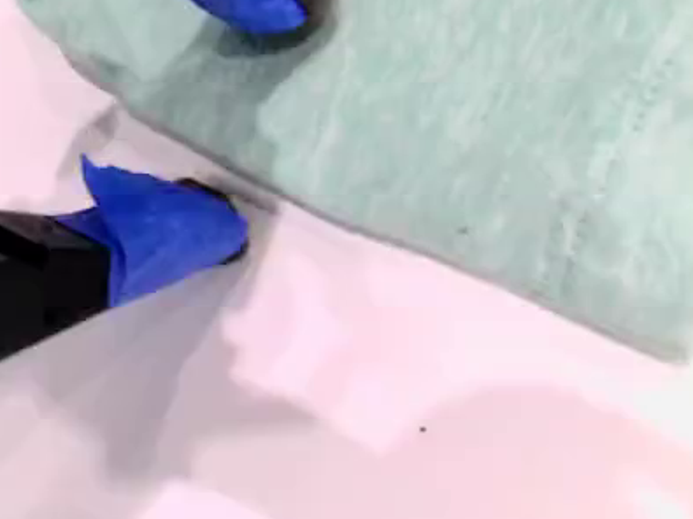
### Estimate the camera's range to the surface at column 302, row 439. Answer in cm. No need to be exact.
roughly 13 centimeters

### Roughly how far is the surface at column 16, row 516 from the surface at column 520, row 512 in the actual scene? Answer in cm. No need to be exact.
roughly 10 centimeters

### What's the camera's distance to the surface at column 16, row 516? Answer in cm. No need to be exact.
roughly 15 centimeters

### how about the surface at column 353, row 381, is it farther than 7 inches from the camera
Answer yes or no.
no

